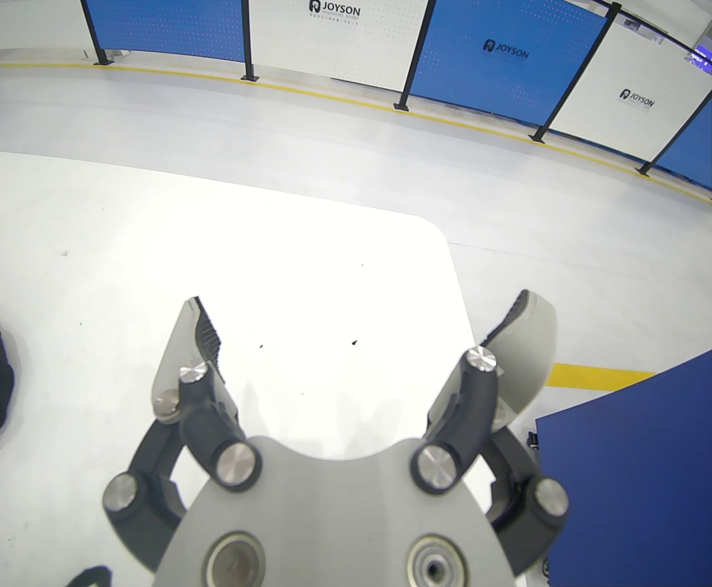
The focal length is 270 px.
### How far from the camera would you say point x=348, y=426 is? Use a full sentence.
From where the picture was taken, point x=348, y=426 is about 22.4 cm away.

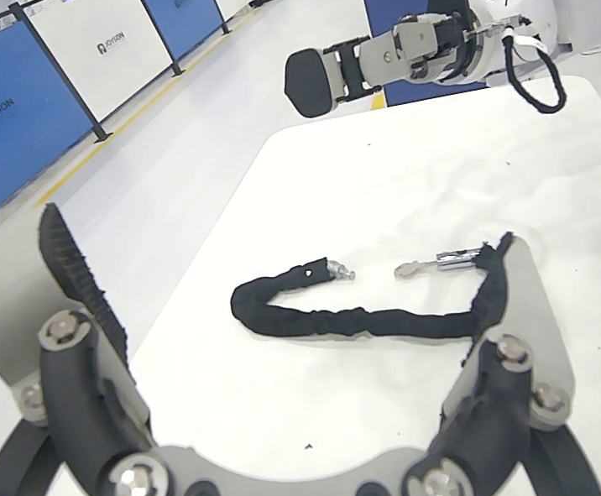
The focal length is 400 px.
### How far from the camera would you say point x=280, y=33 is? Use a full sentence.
From where the picture was taken, point x=280, y=33 is about 410.1 cm away.

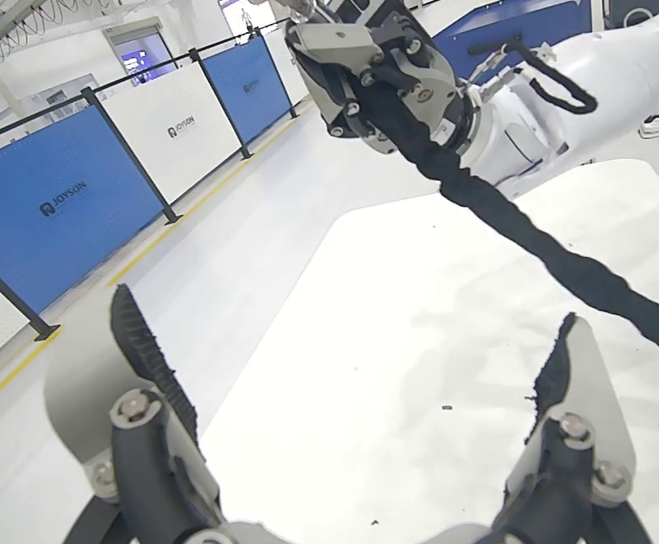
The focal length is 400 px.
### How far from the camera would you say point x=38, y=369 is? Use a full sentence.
From where the picture was taken, point x=38, y=369 is about 218.7 cm away.

